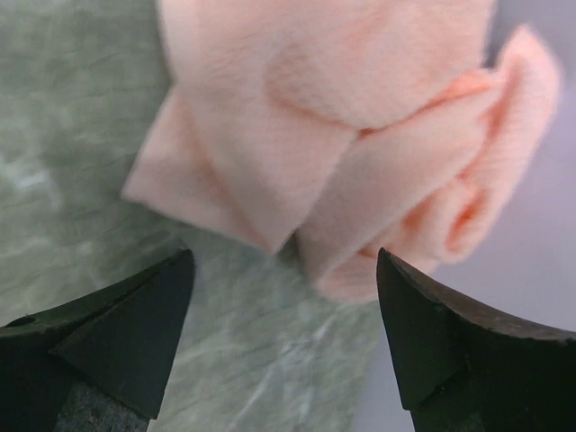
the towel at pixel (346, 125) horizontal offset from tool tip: 0.026 meters to the right.
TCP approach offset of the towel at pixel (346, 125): 0.040 meters.
